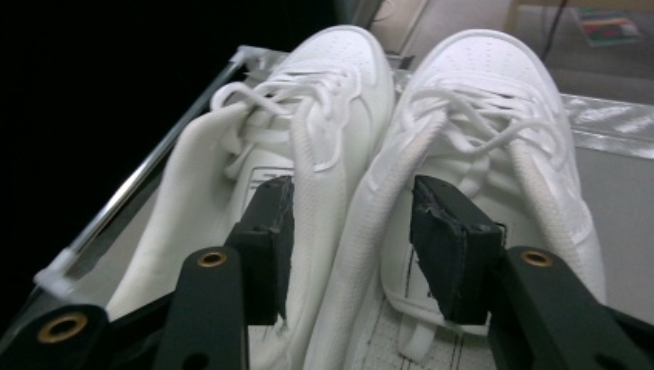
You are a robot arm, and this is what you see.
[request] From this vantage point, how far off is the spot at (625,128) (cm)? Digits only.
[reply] 21.4
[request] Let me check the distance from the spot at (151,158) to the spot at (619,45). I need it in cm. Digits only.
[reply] 169.0
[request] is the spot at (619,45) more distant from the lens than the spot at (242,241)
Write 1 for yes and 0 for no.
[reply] 1
